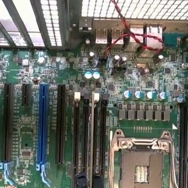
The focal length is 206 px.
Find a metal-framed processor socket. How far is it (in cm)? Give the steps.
Location: (143, 169)
Endpoints: (109, 166), (174, 167)
Apparent size = sqrt((174 - 109)^2 + (167 - 166)^2) = 65 px
Physical size ≈ 7.5 cm
Distance from the camera = focal length * physical size / apparent size = 206 * 7.5 / 65 = 23.8 cm
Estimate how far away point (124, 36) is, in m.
0.209
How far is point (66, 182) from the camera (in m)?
0.237
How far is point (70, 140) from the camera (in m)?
0.238
